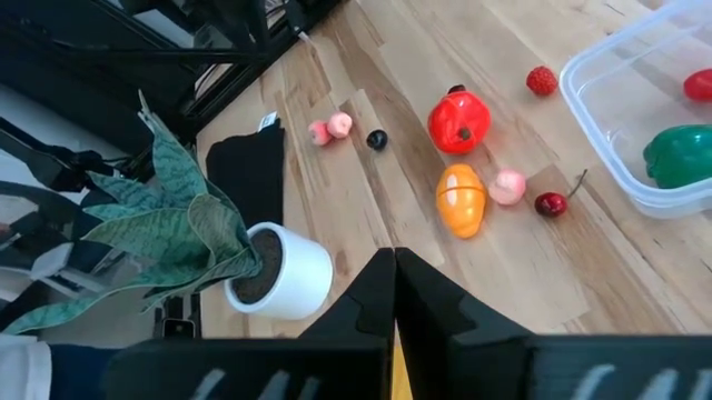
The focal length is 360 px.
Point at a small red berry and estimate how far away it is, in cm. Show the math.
Position in the image: (542, 80)
Opposite edges: (531, 70), (553, 92)
Span in pixels = sqrt((553 - 531)^2 + (92 - 70)^2) = 31 px
Real span ≈ 2.9 cm
Distance = focal length * real span / span in pixels = 360 * 2.9 / 31 = 33.7 cm
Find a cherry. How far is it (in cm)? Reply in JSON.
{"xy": [551, 202], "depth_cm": 29.2}
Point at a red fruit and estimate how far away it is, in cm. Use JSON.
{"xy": [458, 120], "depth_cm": 34.2}
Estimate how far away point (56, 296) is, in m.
1.651
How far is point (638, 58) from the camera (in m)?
0.314
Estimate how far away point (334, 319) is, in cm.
6.4
